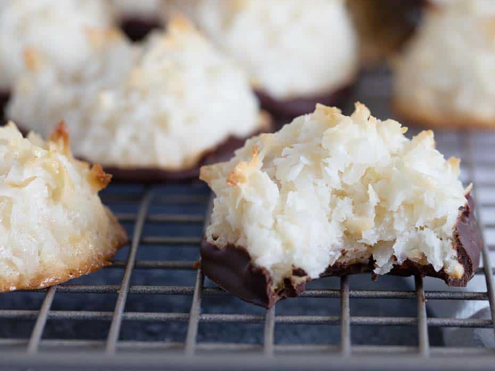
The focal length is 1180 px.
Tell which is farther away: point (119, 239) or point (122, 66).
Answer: point (122, 66)
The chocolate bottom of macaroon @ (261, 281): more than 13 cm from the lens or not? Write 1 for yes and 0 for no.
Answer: 1
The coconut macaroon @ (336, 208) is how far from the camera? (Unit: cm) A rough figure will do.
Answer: 21 cm
